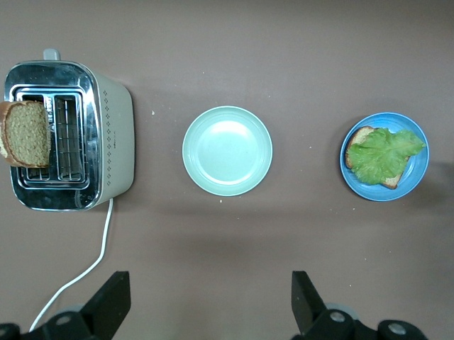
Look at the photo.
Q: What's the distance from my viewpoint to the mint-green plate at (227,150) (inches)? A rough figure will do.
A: 25 inches
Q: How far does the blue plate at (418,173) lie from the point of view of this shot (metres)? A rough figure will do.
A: 0.61 metres
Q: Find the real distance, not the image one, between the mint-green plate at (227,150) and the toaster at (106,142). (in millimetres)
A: 255 millimetres
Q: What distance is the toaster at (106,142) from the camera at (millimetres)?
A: 474 millimetres
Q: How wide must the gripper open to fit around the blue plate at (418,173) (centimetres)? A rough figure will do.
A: 20 centimetres
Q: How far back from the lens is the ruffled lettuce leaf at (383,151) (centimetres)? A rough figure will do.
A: 59 centimetres
